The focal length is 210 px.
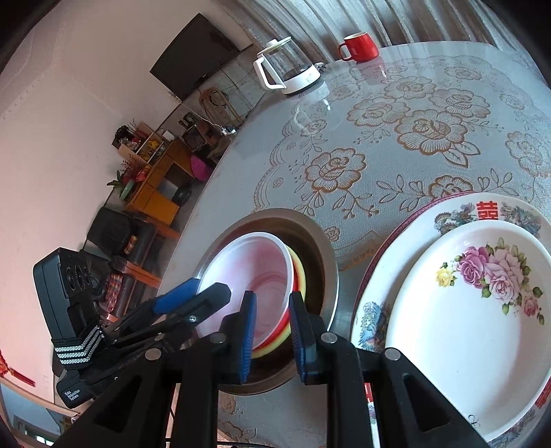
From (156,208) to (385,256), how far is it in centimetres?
275.8

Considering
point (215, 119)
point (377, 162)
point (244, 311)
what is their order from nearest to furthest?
point (244, 311) < point (377, 162) < point (215, 119)

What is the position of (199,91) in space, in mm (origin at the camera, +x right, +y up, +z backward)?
(-780, 1641, -1798)

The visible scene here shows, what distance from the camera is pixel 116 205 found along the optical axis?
2.291 metres

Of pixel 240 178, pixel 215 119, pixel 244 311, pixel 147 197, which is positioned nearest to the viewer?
pixel 244 311

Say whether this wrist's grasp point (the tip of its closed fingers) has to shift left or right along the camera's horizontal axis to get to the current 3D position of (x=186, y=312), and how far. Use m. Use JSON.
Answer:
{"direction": "left", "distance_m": 0.059}

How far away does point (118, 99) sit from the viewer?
1.879 m

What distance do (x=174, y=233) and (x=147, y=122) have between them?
1704 mm

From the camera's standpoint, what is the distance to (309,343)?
78mm

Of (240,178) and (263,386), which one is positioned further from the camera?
(240,178)

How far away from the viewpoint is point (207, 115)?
6.749ft

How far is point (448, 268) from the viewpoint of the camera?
4.39 inches

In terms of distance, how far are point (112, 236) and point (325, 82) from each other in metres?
2.739

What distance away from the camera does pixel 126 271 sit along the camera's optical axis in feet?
6.455

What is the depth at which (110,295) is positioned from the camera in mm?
1921

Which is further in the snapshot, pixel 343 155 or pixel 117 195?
pixel 117 195

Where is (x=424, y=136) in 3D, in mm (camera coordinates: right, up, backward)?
(198, 135, -196)

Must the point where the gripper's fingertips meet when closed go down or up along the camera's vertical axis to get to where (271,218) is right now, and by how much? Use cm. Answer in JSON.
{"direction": "up", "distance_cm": 5.8}

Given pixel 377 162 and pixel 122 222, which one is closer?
pixel 377 162

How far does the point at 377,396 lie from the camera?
1.99 inches

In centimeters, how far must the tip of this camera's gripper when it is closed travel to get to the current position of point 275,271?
5.7

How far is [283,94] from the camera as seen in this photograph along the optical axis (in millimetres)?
566

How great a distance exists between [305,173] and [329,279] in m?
0.202

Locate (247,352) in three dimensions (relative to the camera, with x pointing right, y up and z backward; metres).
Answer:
(-0.010, -0.045, -0.078)

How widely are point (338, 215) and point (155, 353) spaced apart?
0.213 meters

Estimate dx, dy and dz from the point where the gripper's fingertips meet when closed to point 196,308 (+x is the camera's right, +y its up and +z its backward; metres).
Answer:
(-0.054, -0.011, -0.008)

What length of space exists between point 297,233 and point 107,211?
115.31 inches
